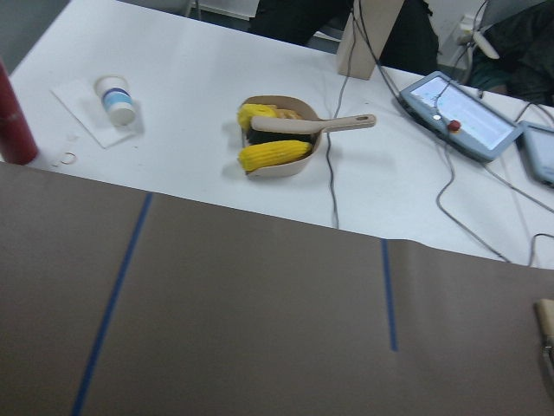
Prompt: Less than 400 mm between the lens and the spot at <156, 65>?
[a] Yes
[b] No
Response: [b]

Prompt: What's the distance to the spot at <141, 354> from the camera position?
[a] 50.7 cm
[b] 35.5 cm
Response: [a]

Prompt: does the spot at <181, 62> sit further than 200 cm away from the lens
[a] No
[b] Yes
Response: [a]

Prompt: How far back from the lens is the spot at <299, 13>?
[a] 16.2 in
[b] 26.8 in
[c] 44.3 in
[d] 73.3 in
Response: [c]

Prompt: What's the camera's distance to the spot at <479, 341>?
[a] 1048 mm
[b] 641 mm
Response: [b]

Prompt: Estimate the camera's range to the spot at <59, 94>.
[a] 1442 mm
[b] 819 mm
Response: [b]

